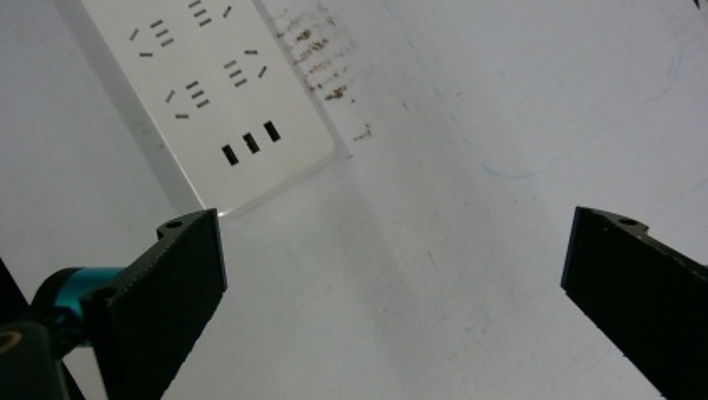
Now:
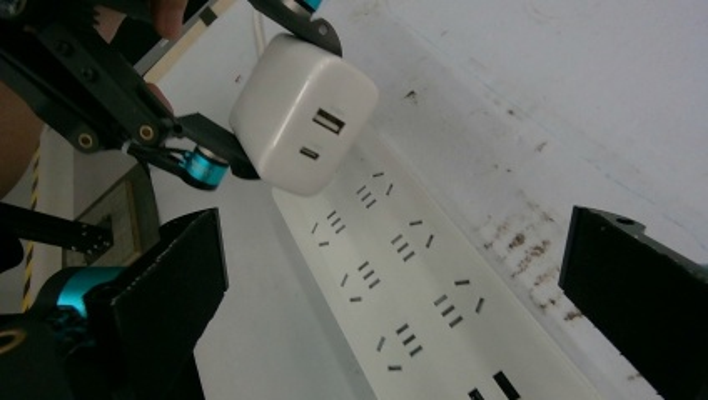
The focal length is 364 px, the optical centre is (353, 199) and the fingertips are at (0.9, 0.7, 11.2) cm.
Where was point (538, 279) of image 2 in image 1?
[313, 68]
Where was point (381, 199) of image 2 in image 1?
out of view
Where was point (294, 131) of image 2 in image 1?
out of view
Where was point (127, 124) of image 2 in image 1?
out of view
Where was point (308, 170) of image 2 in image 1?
out of view
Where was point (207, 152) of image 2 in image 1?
out of view
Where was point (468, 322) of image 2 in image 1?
[250, 84]
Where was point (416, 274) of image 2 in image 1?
[210, 39]
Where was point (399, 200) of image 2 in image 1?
out of view
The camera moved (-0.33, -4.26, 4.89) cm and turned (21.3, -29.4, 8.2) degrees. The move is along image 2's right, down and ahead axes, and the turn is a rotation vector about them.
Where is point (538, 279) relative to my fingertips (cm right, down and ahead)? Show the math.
Same point in image 1: (313, 68)
Lens distortion: small
With the camera's turn undone = (313, 68) rotated by (-21.3, 29.4, -8.2) degrees = (497, 200)
Parallax in y = 200 - 279 = -79 px
Pixels from centre = 200 - 199 = 1 px
Depth = (focal length * move down - pixels from centre * move ahead) / parallax = (364 * (-4.26) - 1 * 4.89) / (-79) = (-1550.64 - 4.89) / (-79) = -1555.53 / (-79) = 19.7 cm
Right of the camera = (x - centre x) * depth / focal length = (538 - 353) * 19.7 / 364 = 10.0 cm
Down from the camera = (y - centre y) * depth / focal length = (279 - 199) * 19.7 / 364 = 4.3 cm
From the fingertips = (right, down, depth) - fingertips = (10.0, 4.3, 19.7) - (0.9, 0.7, 11.2) = (9.1, 3.6, 8.5) cm
Between the fingers? no
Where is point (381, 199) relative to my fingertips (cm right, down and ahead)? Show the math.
Same point in image 1: out of view, so can't triangulate
Depth by eye ~ 22.3 cm
Right of the camera = (x - centre x) * depth / focal length = (381 - 353) * 22.3 / 364 = 1.7 cm
Down from the camera = (y - centre y) * depth / focal length = (199 - 199) * 22.3 / 364 = 0.0 cm
From the fingertips = (right, down, depth) - fingertips = (1.7, 0.0, 22.3) - (0.9, 0.7, 11.2) = (0.8, -0.7, 11.1) cm
Between the fingers? no
